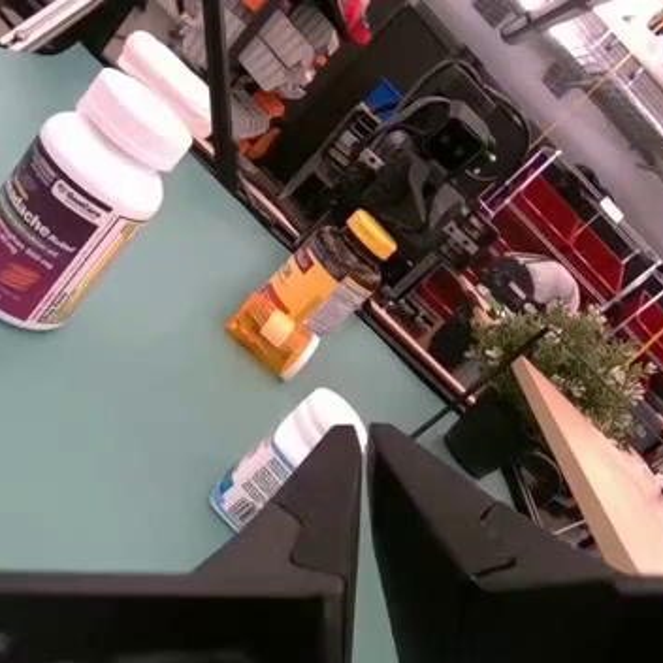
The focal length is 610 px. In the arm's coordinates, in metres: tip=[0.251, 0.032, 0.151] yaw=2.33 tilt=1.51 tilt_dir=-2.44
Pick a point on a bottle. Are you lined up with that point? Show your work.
Bottle: at (243, 492)
Where the gripper would land if lowered vertically: below the image
Gap right in the image ≈ 0.067 m
Gap up in the image ≈ 0.164 m
Image right, in the arm's axes = (cos(yaw), sin(yaw)) = (cos(2.33), sin(2.33)) = (-0.688, 0.725)
Image up, in the arm's axes = (-sin(yaw), cos(yaw)) = (-0.725, -0.688)
Move = gap right * image right + gap up * image up = 0.067 * (-0.688, 0.725) + 0.164 * (-0.725, -0.688) = (-0.165, -0.064) m
Target = tip + move = (0.251, 0.032) + (-0.165, -0.064) = (0.086, -0.032) m
Distance to move = sqrt((-0.165)^2 + (-0.064)^2) = 0.177 m
Lined up (within 0.02 m)? 0.177 >= 0.02, so no
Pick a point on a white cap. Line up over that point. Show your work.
White cap: at (134, 119)
Where the gripper would land if lowered vertically: below the image
Gap right in the image ≈ -0.088 m
Gap up in the image ≈ 0.204 m
Image right, in the arm's axes = (cos(yaw), sin(yaw)) = (cos(2.33), sin(2.33)) = (-0.688, 0.725)
Image up, in the arm's axes = (-sin(yaw), cos(yaw)) = (-0.725, -0.688)
Move = gap right * image right + gap up * image up = -0.088 * (-0.688, 0.725) + 0.204 * (-0.725, -0.688) = (-0.087, -0.204) m
Target = tip + move = (0.251, 0.032) + (-0.087, -0.204) = (0.164, -0.172) m
Distance to move = sqrt((-0.087)^2 + (-0.204)^2) = 0.222 m
Lined up to begin with (within 0.02 m)? 0.222 >= 0.02, so no
